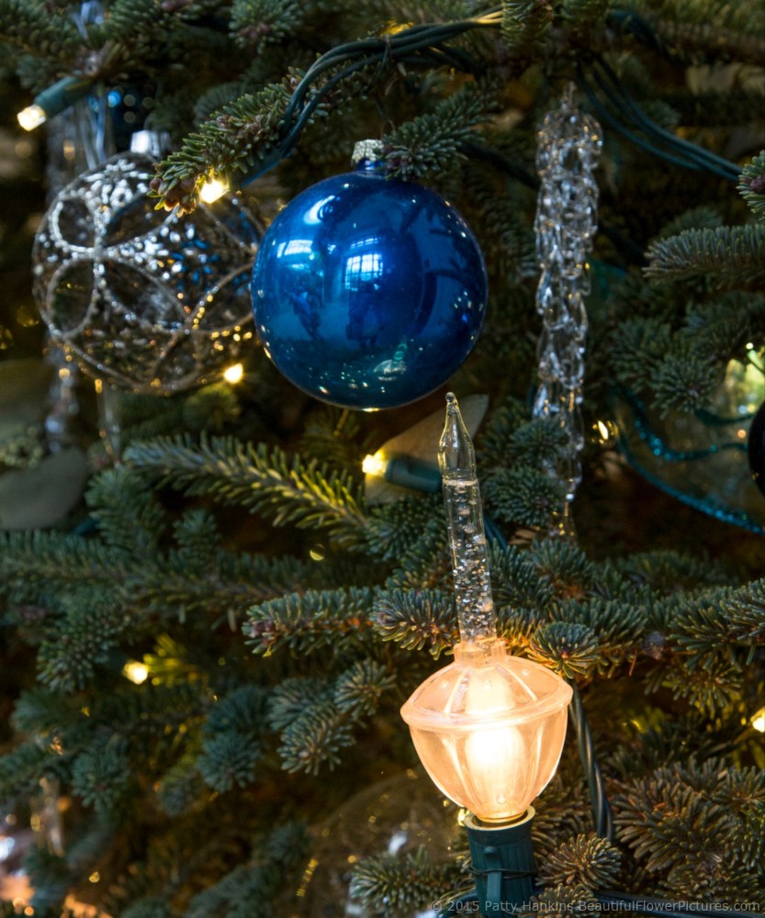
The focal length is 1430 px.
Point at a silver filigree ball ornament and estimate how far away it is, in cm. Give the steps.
Position in the image: (143, 280)
Endpoints: (55, 199), (233, 357)
Apparent size = √((233 − 55)² + (357 − 199)²) = 238 px
Real size ≈ 7.5 cm
Distance from the camera = focal length × real size ÷ apparent size = 1430 × 7.5 ÷ 238 = 45.1 cm
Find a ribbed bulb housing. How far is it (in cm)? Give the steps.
Position in the image: (489, 728)
Endpoints: (480, 642), (499, 822)
Apparent size = √((499 − 480)² + (822 − 642)²) = 181 px
Real size ≈ 4.5 cm
Distance from the camera = focal length × real size ÷ apparent size = 1430 × 4.5 ÷ 181 = 35.6 cm
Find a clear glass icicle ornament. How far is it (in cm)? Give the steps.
Position in the image: (565, 278)
Endpoints: (561, 535), (568, 87)
Apparent size = √((568 − 561)² + (535 − 87)²) = 448 px
Real size ≈ 13.6 cm
Distance from the camera = focal length × real size ÷ apparent size = 1430 × 13.6 ÷ 448 = 43.4 cm
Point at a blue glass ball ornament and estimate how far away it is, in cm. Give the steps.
Position in the image: (368, 290)
Endpoints: (366, 408), (370, 162)
Apparent size = √((370 − 366)² + (408 − 162)²) = 246 px
Real size ≈ 6.6 cm
Distance from the camera = focal length × real size ÷ apparent size = 1430 × 6.6 ÷ 246 = 38.4 cm
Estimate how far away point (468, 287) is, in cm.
39.3
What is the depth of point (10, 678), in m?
0.61
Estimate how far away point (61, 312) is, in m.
0.46
